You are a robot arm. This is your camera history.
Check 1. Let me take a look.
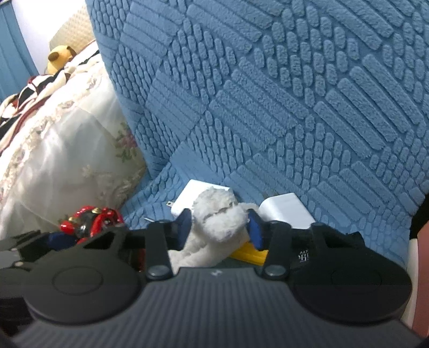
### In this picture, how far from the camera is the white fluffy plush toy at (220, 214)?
roughly 12.2 centimetres

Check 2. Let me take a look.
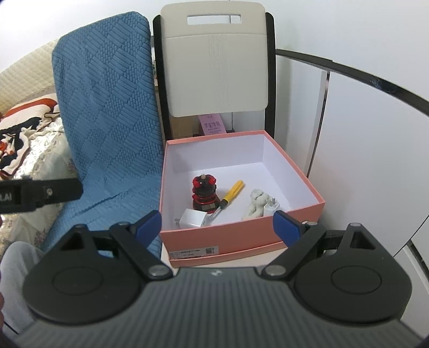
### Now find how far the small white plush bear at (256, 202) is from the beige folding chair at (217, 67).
roughly 35.8 centimetres

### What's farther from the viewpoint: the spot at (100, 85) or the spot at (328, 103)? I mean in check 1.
the spot at (100, 85)

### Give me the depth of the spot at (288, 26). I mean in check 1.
roughly 9.9 centimetres

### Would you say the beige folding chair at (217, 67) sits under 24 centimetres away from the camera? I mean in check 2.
no

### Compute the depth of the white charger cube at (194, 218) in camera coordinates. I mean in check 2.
roughly 45.4 centimetres

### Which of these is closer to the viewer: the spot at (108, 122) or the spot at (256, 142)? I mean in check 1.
the spot at (256, 142)

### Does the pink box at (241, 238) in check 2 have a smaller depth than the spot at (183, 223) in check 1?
no

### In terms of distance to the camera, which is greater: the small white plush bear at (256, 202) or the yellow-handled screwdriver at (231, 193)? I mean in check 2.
the yellow-handled screwdriver

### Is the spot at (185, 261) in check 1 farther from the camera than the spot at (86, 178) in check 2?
no

